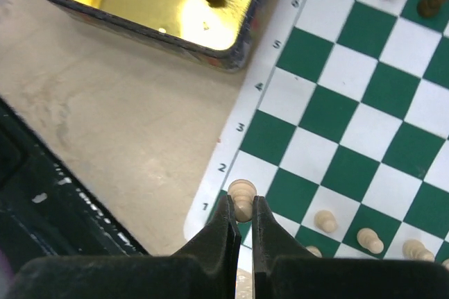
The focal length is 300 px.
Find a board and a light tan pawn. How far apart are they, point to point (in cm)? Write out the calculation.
Board: at (379, 132), depth ≈ 24.2 cm
Light tan pawn: at (368, 238), depth ≈ 24.3 cm
Difference in the image plane ≈ 8.7 cm
Depth difference = 24.3 - 24.2 = 0.1 cm
Straight-line distance = √(difference in the image plane² + depth difference²) = √(8.7² + 0.1²) = 8.7 cm
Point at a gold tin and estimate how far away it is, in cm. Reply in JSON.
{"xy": [206, 31], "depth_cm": 24.6}
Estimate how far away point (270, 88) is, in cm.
24.8
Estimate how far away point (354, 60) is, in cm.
24.0
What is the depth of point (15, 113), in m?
0.273
